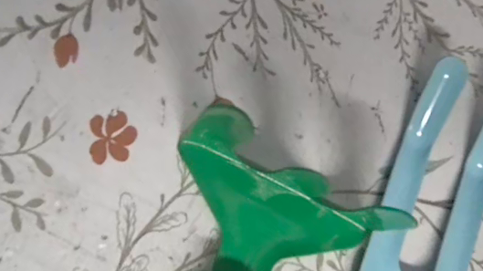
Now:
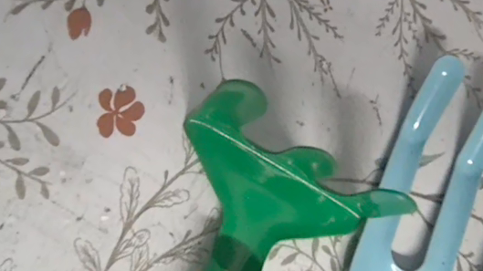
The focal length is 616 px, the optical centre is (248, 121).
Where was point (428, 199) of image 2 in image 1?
[438, 206]
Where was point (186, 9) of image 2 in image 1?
[175, 27]
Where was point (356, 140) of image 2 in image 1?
[359, 149]
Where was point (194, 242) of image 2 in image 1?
[195, 264]
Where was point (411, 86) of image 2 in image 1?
[414, 89]
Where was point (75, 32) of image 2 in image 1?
[62, 59]
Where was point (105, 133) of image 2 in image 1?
[98, 160]
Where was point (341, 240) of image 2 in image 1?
[346, 254]
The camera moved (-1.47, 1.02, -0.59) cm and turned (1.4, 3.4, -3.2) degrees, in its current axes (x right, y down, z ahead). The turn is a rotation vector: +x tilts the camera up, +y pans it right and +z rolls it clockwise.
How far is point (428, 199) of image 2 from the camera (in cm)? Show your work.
Match in image 1: (438, 206)
Lens distortion: small
Corrected for the turn = (438, 206) rotated by (-1.4, -3.4, 3.2) degrees = (394, 229)
Shift in x = 394 - 428 = -34 px
Pixels from centre = 394 - 248 = 146 px
Depth = (focal length * move right - pixels from centre * move ahead) / shift = (616 * (-1.47) - 146 * (-0.59)) / (-34) = (-905.52 - (-86.14)) / (-34) = -819.38 / (-34) = 24.1 cm
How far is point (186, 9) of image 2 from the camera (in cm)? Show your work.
Match in image 1: (175, 27)
Lens distortion: small, but non-square pixels can throw off triangulation
Depth by eye ≈ 21.7 cm
